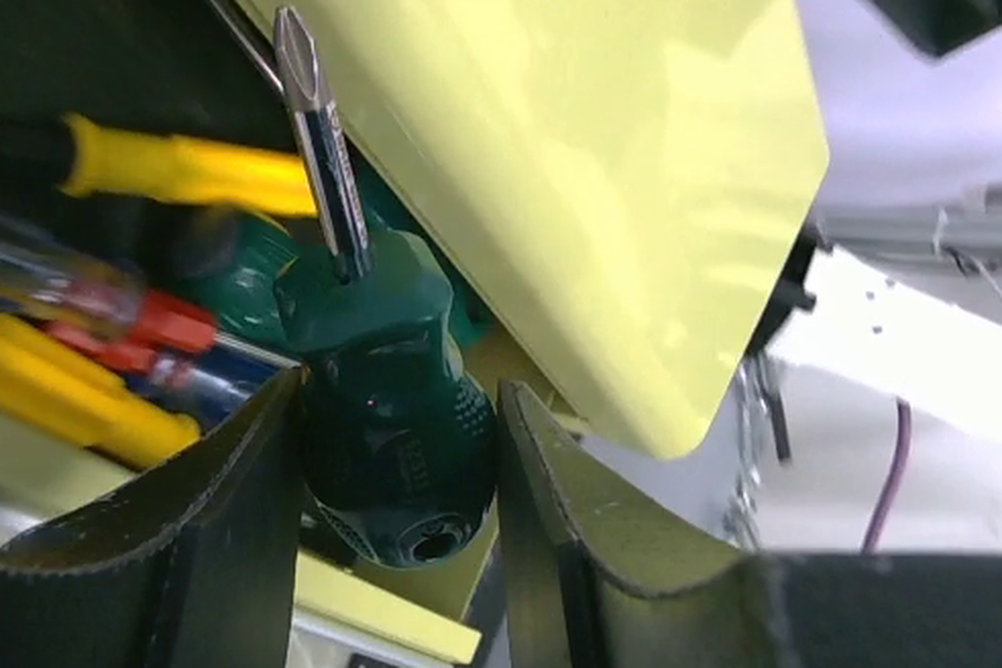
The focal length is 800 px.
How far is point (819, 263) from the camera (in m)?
0.471
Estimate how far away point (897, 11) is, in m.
0.252
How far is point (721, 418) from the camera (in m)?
0.866
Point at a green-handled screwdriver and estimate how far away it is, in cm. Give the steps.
Location: (398, 432)
Opposite edges: (278, 298), (443, 271)
Span in pixels = √((443 − 278)² + (298 − 271)²) = 167 px
Real span ≈ 2.6 cm
Depth = focal length × real span / span in pixels = 800 × 2.6 / 167 = 12.5 cm
